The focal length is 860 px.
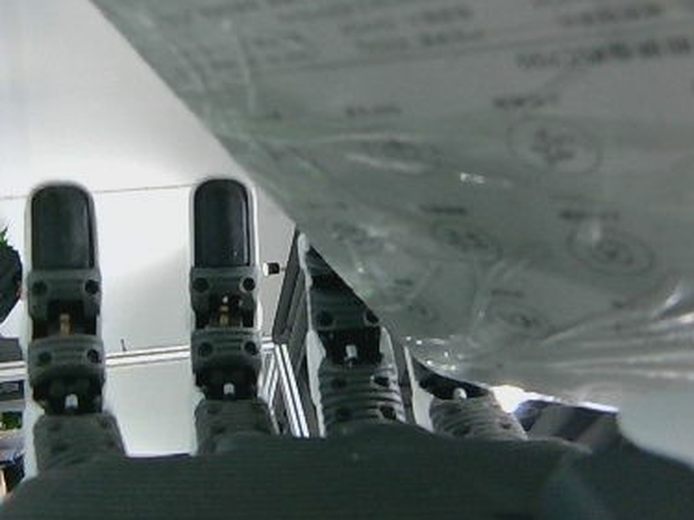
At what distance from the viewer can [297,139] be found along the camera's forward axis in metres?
0.133

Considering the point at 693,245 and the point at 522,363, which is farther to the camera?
the point at 522,363

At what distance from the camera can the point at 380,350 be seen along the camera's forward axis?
0.677 ft

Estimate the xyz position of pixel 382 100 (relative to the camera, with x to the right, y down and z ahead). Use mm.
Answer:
(5, -22, 118)

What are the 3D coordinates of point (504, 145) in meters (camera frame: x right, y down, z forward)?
(0.021, -0.015, 0.115)

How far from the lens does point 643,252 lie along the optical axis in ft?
0.396

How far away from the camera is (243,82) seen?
0.128m

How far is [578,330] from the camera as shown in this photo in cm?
14.4

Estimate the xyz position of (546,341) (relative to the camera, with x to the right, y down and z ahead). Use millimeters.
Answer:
(34, 14, 151)

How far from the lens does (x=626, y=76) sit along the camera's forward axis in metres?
0.100

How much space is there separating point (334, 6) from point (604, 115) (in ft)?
0.117

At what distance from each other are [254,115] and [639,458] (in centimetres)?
7.3

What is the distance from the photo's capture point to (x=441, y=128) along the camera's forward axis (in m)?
0.118

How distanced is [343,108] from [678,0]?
48mm

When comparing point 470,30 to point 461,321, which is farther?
point 461,321

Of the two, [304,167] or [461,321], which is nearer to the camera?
[304,167]

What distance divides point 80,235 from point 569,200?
5.29 inches

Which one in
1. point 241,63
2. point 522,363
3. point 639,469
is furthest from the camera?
point 522,363

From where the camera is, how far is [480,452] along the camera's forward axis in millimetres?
111

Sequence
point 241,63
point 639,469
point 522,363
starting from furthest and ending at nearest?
1. point 522,363
2. point 241,63
3. point 639,469

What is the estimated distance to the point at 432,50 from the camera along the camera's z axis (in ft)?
0.352

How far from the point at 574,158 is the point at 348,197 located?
0.135ft

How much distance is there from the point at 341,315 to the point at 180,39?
0.093m
